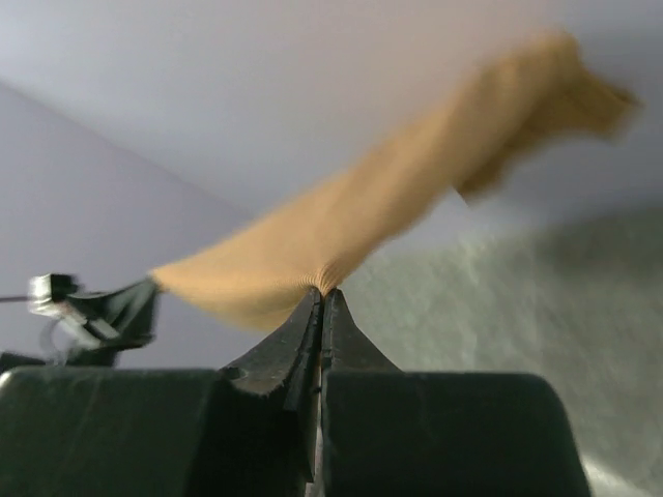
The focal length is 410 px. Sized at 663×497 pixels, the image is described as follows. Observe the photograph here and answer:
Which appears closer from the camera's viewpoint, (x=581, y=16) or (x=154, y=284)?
(x=581, y=16)

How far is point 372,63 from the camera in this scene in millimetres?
443

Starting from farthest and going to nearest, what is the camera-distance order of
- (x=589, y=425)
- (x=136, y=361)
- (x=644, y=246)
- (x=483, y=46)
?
1. (x=136, y=361)
2. (x=644, y=246)
3. (x=589, y=425)
4. (x=483, y=46)

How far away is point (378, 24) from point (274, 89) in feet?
0.611

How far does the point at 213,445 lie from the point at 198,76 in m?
0.612

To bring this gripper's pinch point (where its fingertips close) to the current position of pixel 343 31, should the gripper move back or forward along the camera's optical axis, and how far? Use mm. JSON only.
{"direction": "forward", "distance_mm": 266}

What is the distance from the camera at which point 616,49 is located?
34.4 cm

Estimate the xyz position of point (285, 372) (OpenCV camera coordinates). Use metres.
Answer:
(-0.010, 0.023, 0.075)

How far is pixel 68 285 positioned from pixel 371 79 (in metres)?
0.467

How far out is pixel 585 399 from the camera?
1.546ft

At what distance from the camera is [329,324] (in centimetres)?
10.5

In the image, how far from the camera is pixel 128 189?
86.7 centimetres

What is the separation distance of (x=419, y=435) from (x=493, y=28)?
1.357 feet

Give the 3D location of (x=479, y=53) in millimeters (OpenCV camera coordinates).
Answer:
(134, -186, 389)

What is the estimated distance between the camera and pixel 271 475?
0.192 ft

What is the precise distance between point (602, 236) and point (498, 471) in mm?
623

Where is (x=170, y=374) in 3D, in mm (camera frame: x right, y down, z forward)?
(-14, 11, 34)

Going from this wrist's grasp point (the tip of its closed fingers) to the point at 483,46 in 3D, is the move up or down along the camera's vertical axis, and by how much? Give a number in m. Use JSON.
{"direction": "up", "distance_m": 0.208}

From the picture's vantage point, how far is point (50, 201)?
2.582ft

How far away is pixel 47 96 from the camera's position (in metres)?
0.763

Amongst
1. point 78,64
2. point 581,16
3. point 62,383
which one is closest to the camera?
point 62,383

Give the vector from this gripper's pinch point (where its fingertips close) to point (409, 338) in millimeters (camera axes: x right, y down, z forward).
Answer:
(135, 151, 603)

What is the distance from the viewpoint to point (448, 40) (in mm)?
387

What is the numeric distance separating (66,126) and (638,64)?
942mm

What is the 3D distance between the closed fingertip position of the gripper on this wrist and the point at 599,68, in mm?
369

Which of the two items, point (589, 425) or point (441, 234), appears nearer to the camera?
point (589, 425)

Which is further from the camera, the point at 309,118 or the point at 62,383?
the point at 309,118
